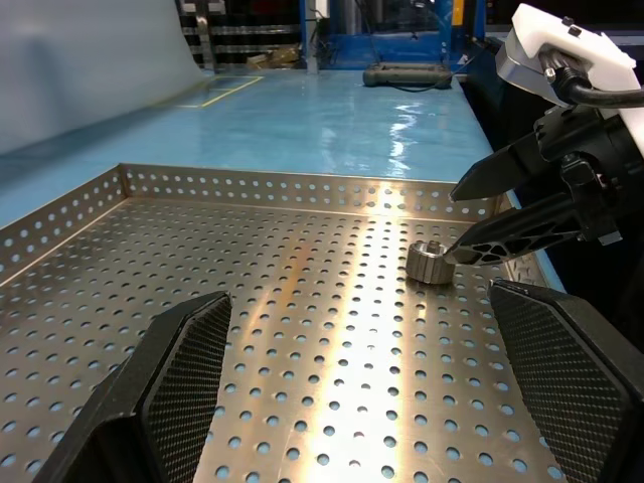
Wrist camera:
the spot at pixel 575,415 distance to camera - 70 millimetres.
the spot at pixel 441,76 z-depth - 941 millimetres.
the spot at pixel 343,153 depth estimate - 541 millimetres.
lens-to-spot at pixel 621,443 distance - 63 millimetres.
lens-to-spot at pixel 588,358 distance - 67 millimetres.
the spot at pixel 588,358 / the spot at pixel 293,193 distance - 334 millimetres.
